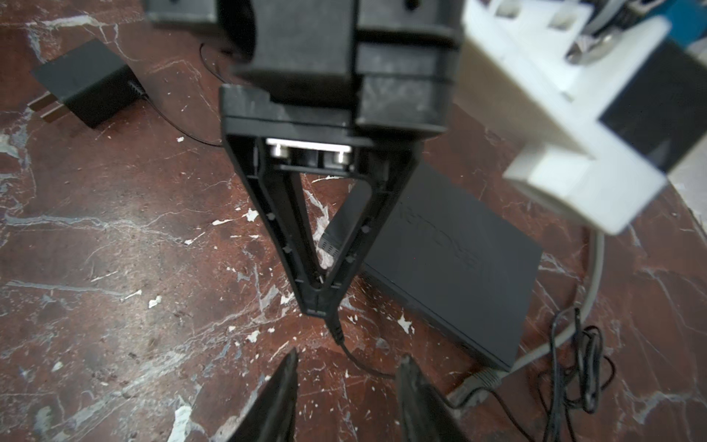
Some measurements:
<question>How far away from the viewer does the network switch near [459, 267] sit?
(a) 9.3 cm
(b) 4.6 cm
(c) 18.8 cm</question>
<answer>(c)</answer>
<question>Along the viewing direction, how far away is pixel [167, 150]?
(a) 13.2 cm
(b) 5.9 cm
(c) 8.8 cm
(d) 19.7 cm</question>
<answer>(d)</answer>
<question>I'd like the distance from the camera to pixel [430, 62].
(a) 4.8 cm
(b) 2.9 cm
(c) 1.8 cm
(d) 1.1 cm</question>
<answer>(a)</answer>
<question>how far away is pixel [560, 290] from the network switch near [459, 267]
(a) 20.2 cm
(b) 12.4 cm</question>
<answer>(b)</answer>
<question>From this vantage point, how far off is pixel [106, 318]?
(a) 23.7 cm
(b) 15.7 cm</question>
<answer>(b)</answer>
